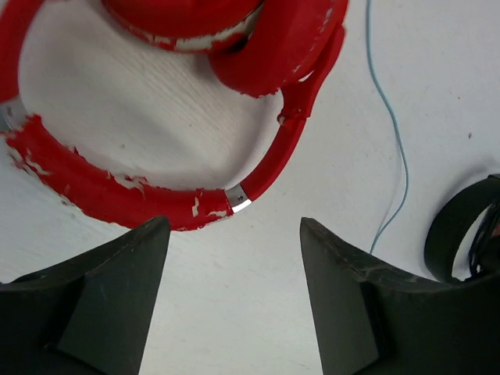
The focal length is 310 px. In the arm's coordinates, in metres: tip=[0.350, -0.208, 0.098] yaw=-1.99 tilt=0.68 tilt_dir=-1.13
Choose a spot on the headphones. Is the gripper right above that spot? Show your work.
Headphones: pixel (271, 46)
Spot straight below the gripper: (184, 175)
Offset right in the picture ≈ 0.026 m
Offset up in the picture ≈ 0.079 m
Picture right, in the arm's axes = (cos(yaw), sin(yaw)) = (cos(-1.99), sin(-1.99)) = (-0.407, -0.913)
Picture up, in the arm's axes = (-sin(yaw), cos(yaw)) = (0.913, -0.407)
Move = offset right · picture right + offset up · picture up = 0.026 · (-0.407, -0.913) + 0.079 · (0.913, -0.407) = (0.062, -0.056) m
New position = tip + move = (0.350, -0.208) + (0.062, -0.056) = (0.412, -0.264) m
Distance to move = √(0.062² + (-0.056)²) = 0.084 m
Lined up (within 0.02 m)? 0.084 ≥ 0.02, so no
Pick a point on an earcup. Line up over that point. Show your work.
Earcup: pixel (292, 31)
Spot straight below the gripper: (184, 175)
Offset right in the picture ≈ 0.032 m
Offset up in the picture ≈ 0.085 m
Picture right, in the arm's axes = (cos(yaw), sin(yaw)) = (cos(-1.99), sin(-1.99)) = (-0.407, -0.913)
Picture up, in the arm's axes = (-sin(yaw), cos(yaw)) = (0.913, -0.407)
Move = offset right · picture right + offset up · picture up = 0.032 · (-0.407, -0.913) + 0.085 · (0.913, -0.407) = (0.065, -0.064) m
New position = tip + move = (0.350, -0.208) + (0.065, -0.064) = (0.415, -0.272) m
Distance to move = √(0.065² + (-0.064)²) = 0.091 m
Lined up before moving (within 0.02 m)? 0.091 ≥ 0.02, so no
